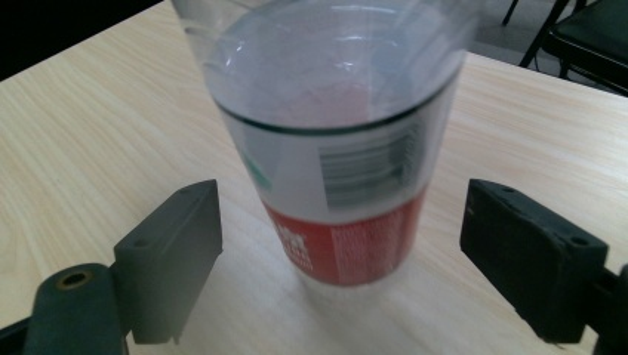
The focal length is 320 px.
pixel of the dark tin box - Not in view.
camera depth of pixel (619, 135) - 8.3 in.
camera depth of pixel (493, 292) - 6.2 in.
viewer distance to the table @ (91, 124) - 10.6 in.
